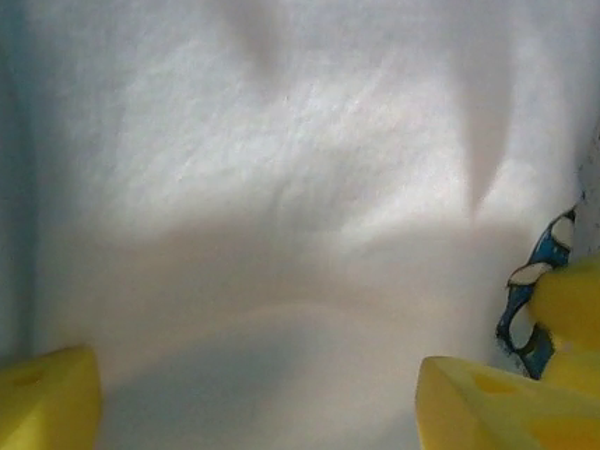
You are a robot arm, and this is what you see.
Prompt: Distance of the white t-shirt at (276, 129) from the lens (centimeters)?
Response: 11.5

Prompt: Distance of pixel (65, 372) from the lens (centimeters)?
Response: 8.0

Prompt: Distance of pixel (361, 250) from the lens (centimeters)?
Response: 13.6

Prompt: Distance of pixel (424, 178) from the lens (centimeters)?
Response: 14.5

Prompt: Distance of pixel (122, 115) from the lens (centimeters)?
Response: 9.4

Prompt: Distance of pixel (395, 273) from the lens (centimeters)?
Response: 14.3

